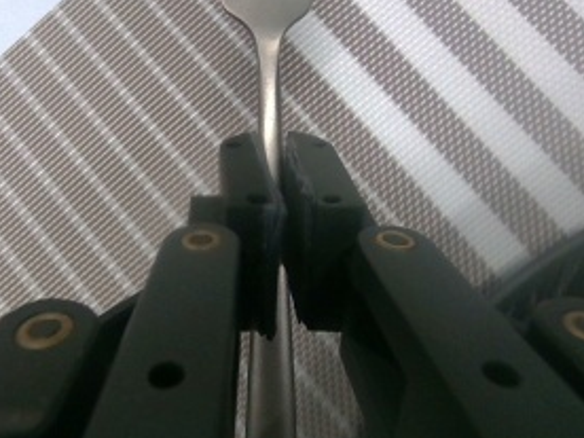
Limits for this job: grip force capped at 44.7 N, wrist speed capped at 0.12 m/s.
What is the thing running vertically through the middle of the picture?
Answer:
A metal eating utensil
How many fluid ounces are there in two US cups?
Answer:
Two US cups hold 16 US fluid ounces.
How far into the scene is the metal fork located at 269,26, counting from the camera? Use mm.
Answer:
129mm.
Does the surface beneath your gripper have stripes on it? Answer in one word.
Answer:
Yes
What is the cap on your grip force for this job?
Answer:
44.7 N
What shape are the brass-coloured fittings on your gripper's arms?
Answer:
They are round rings.
